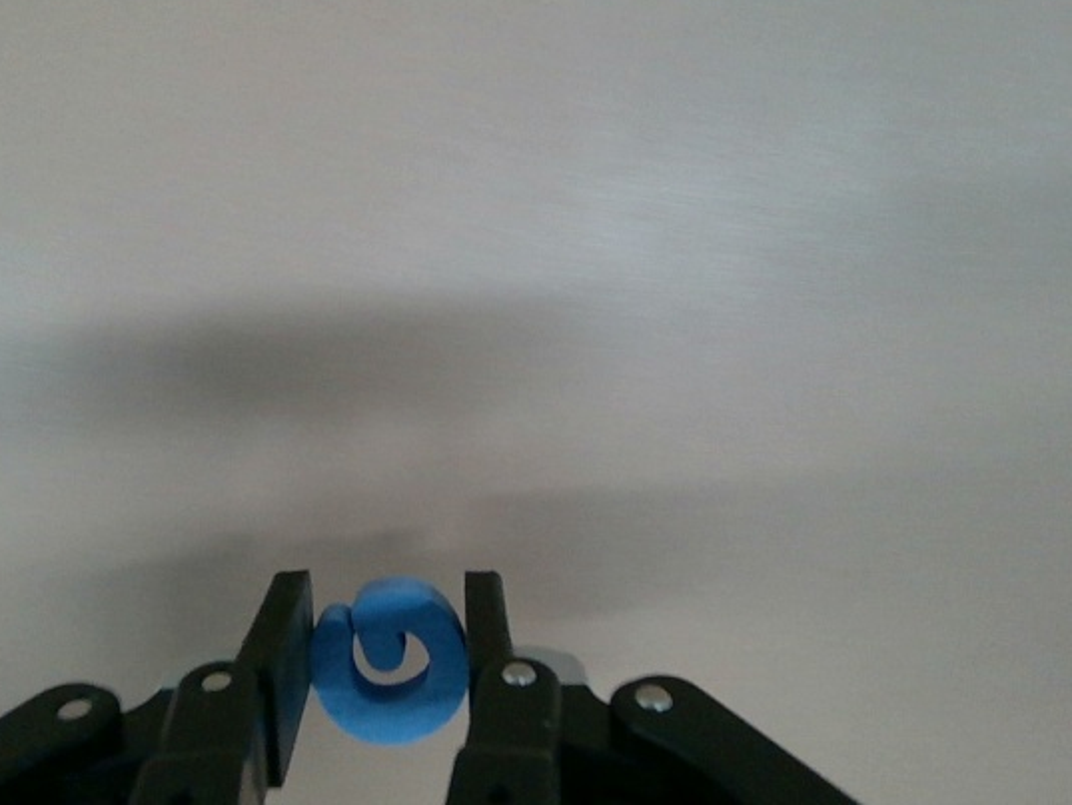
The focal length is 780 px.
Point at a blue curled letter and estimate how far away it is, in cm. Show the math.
Pixel: (378, 714)
Edges: (381, 581), (397, 744)
Size in the image = √((397 − 381)² + (744 − 581)²) = 164 px
True size ≈ 3.2 cm
Distance = focal length × true size / size in the image = 780 × 3.2 / 164 = 15.2 cm
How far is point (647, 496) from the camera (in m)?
0.199
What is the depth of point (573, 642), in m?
0.201
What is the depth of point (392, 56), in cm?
19.5
